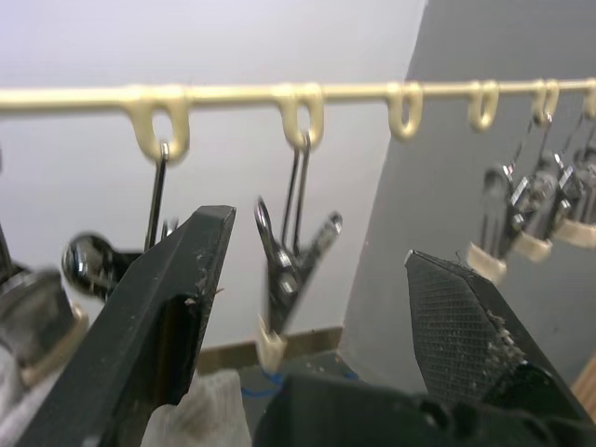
Question: Please report the distance between the lens and the spot at (418,18). Use m. No need to be exact. Answer in JSON.
Answer: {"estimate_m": 0.83}

Question: Give me the range from the camera to the spot at (422,359). Use m. No need to be exact. Answer in JSON.
Answer: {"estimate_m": 0.09}

Question: When you look at this photo, can you tell me which of the two, the spot at (196,213) or the spot at (108,319), is positioned farther away from the camera that took it? Answer in JSON.
Answer: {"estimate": "spot at (196,213)"}

Question: Who's farther from the camera here, the spot at (143,263) or the spot at (447,263)? Answer in JSON.
Answer: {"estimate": "spot at (447,263)"}

Question: Measure the straight-line distance from the spot at (456,343) to the spot at (143,263). Use m. No need to be exact. Answer in JSON.
Answer: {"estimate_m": 0.07}

Question: Check: the spot at (456,343) nearer than 0.2 metres to camera? Answer in JSON.
Answer: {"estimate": true}

